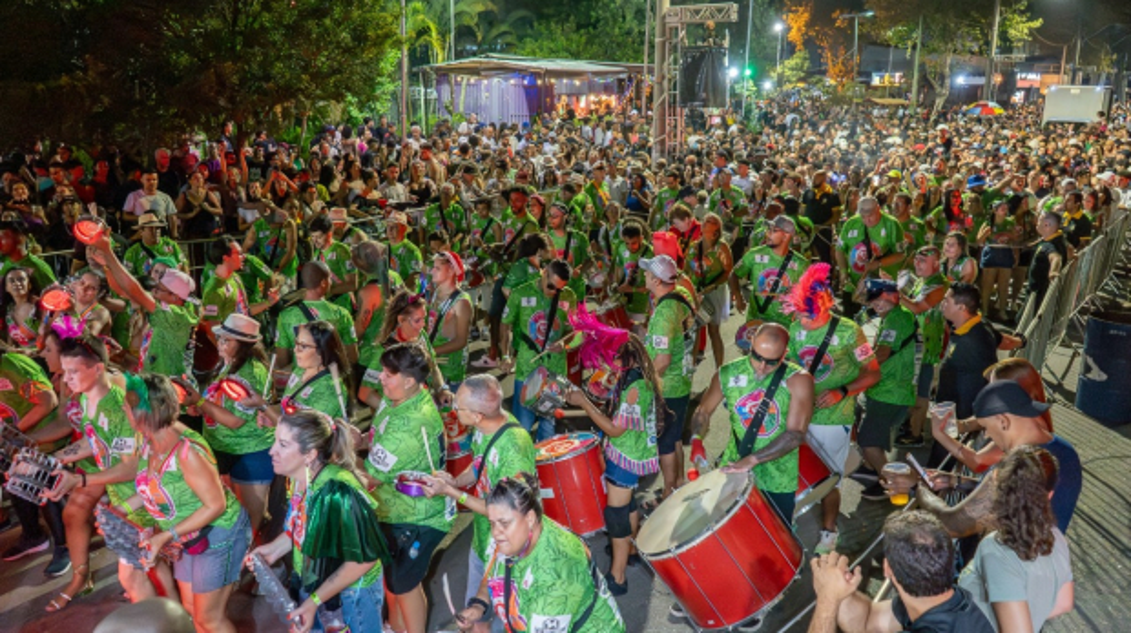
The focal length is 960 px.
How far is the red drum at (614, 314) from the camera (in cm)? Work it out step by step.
Edge pixels: (595, 312), (632, 322)
Actual size ≈ 33.5 cm
Size in the image = √((632 - 595)² + (322 - 312)²) = 38 px
Depth = focal length × actual size / size in the image = 960 × 33.5 / 38 = 846.3 cm
